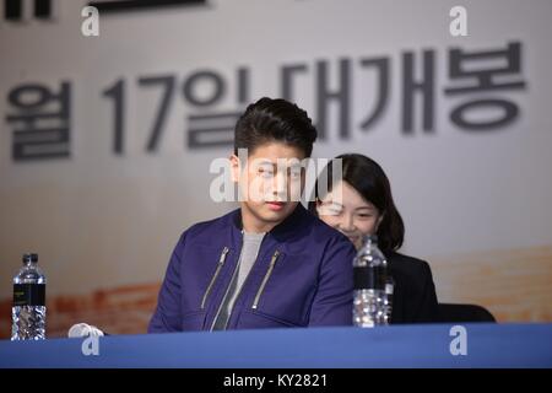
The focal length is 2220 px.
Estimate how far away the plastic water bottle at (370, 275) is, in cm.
473.0
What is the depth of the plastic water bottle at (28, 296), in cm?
560.9
